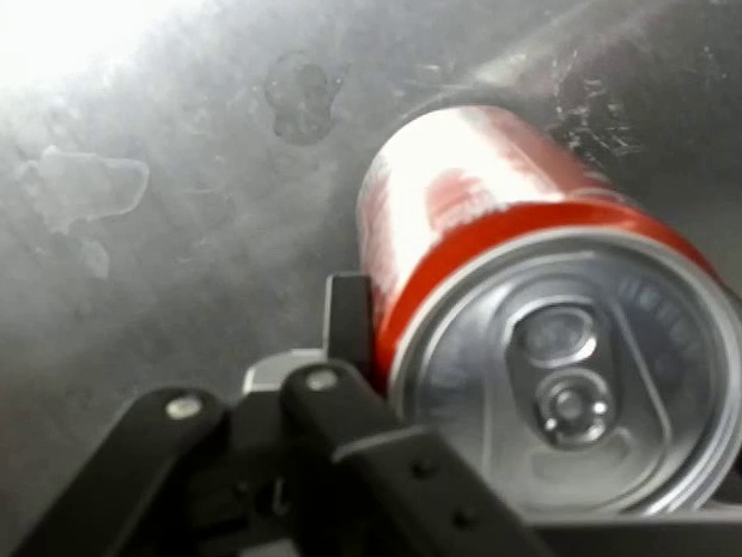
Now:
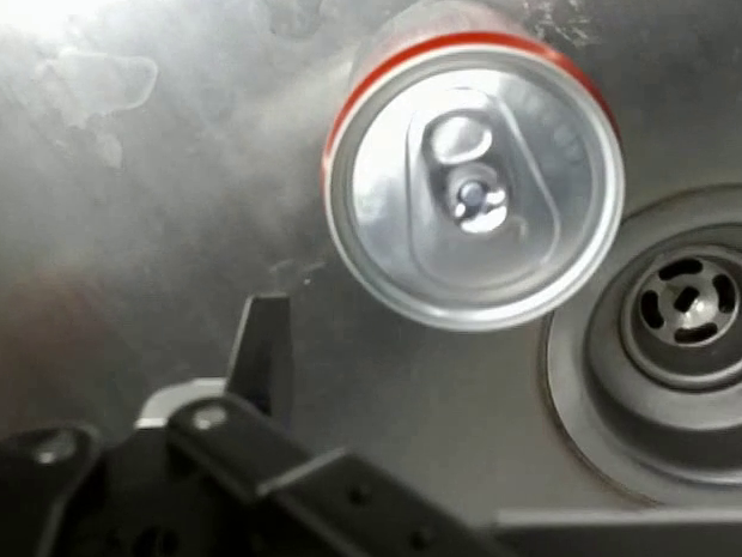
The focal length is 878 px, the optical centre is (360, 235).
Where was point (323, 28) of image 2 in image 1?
[334, 131]
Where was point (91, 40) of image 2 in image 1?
[76, 139]
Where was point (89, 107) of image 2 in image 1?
[73, 211]
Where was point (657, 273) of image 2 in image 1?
hidden
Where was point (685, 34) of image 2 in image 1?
[738, 143]
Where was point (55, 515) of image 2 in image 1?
on the gripper
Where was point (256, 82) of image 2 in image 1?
[258, 187]
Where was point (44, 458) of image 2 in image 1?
on the gripper
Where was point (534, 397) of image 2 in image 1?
hidden
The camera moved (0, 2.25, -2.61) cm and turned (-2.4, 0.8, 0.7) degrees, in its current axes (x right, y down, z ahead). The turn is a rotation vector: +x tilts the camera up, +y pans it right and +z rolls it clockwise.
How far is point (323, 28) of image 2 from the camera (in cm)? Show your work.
In image 1: (334, 131)
Lens distortion: small
Without the rotation = (334, 131) rotated by (2.4, -0.8, -0.7) degrees = (320, 94)
Parallax in y = 94 − 28 = 66 px
Pixels from centre = 94 − 235 = -141 px
Depth = (focal length × move down − pixels from centre × move ahead) / parallax = (878 × 2.25 − (-141) × (-2.61)) / 66 = (1975.5 − 368.01) / 66 = 1607.49 / 66 = 24.4 cm
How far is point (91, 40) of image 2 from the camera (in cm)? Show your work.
In image 1: (76, 139)
Lens distortion: small
Without the rotation = (76, 139) rotated by (2.4, -0.8, -0.7) degrees = (59, 105)
Parallax in y = 105 − 40 = 65 px
Pixels from centre = 105 − 235 = -130 px
Depth = (focal length × move down − pixels from centre × move ahead) / parallax = (878 × 2.25 − (-130) × (-2.61)) / 65 = (1975.5 − 339.3) / 65 = 1636.2 / 65 = 25.2 cm
